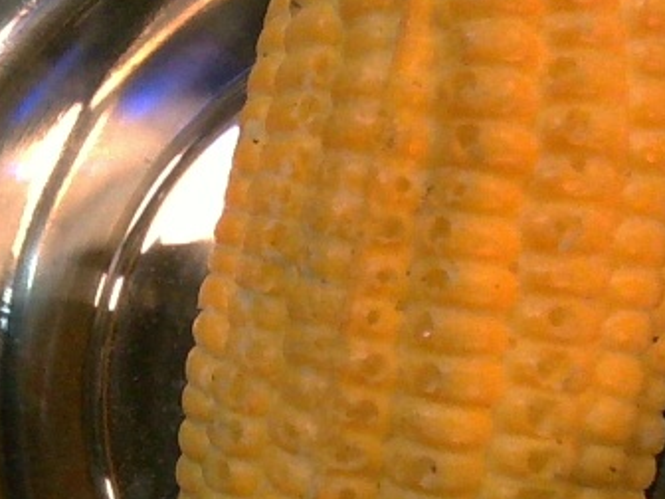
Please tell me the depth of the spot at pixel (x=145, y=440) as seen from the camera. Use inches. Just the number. 8.8
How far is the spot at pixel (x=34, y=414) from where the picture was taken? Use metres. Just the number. 0.198
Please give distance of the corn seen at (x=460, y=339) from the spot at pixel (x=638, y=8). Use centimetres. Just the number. 3.2
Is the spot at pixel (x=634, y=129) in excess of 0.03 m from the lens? Yes.
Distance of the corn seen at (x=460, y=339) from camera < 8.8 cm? Yes.
